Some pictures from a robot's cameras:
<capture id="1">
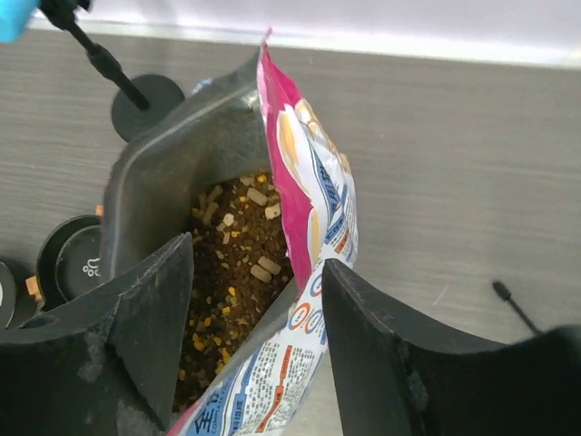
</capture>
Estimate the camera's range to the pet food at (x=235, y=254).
39.0 centimeters
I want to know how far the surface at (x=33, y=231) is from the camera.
53.0 centimeters
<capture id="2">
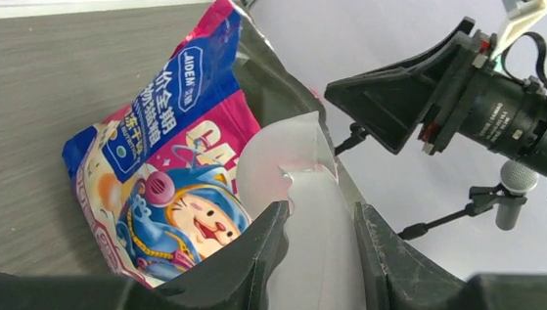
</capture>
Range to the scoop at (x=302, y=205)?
14.3 centimeters
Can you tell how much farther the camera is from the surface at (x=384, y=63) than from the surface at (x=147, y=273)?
38.7 centimeters
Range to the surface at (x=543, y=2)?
26.8 centimeters
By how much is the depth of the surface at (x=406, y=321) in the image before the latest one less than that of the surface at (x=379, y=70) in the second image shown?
26.7 centimeters
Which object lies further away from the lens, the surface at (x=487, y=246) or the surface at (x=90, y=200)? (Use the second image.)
The surface at (x=487, y=246)
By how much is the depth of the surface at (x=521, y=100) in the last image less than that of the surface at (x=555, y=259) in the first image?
19.5 centimeters
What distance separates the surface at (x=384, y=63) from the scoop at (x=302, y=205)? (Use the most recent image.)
75.1 centimeters
